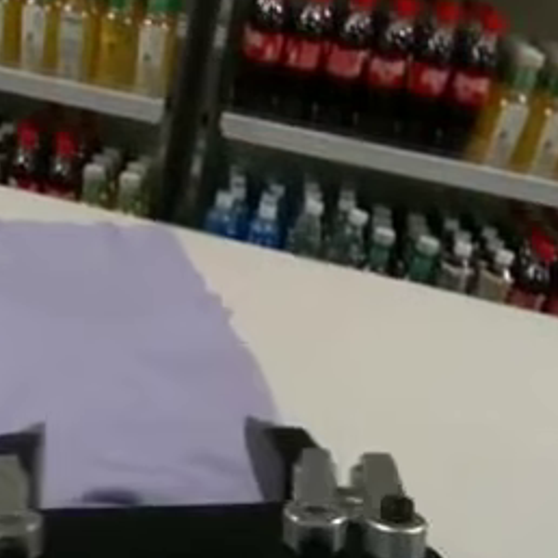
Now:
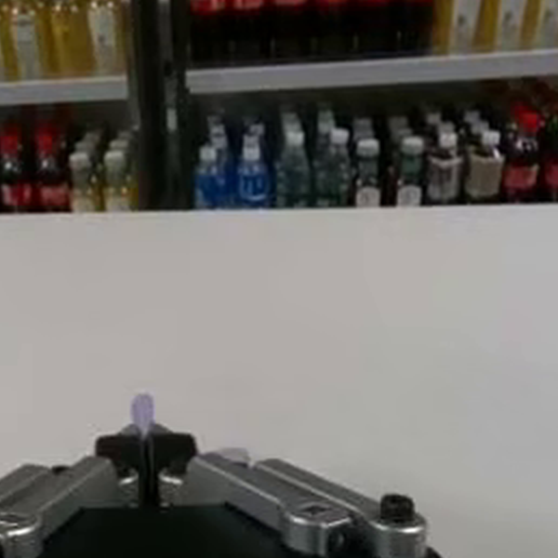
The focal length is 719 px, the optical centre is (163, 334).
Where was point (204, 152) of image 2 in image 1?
[221, 197]
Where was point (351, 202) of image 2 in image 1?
hidden
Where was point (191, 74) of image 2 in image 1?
[227, 116]
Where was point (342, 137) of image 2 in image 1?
[361, 218]
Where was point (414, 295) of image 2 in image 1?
[451, 382]
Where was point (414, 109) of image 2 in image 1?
[434, 210]
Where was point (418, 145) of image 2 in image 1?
[433, 246]
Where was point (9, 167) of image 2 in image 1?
[21, 161]
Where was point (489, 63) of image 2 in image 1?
[519, 184]
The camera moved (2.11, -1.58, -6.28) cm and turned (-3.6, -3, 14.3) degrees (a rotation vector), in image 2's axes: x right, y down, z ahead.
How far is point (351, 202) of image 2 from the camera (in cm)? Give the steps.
Same point in image 1: hidden, so can't triangulate
Depth: about 140.1 cm
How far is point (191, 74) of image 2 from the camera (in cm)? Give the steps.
Same point in image 1: (227, 116)
Lens distortion: small
Corrected for the turn = (227, 116) rotated by (3.6, 3, -14.3) degrees = (203, 51)
Disparity in y = 51 - 74 = -23 px
Pixels from centre = 51 - 334 = -283 px
Depth = (focal length * move down - pixels from centre * move ahead) / disparity = (719 * (-1.58) - (-283) * (-6.28)) / (-23) = (-1136.02 - 1777.24) / (-23) = -2913.26 / (-23) = 126.7 cm
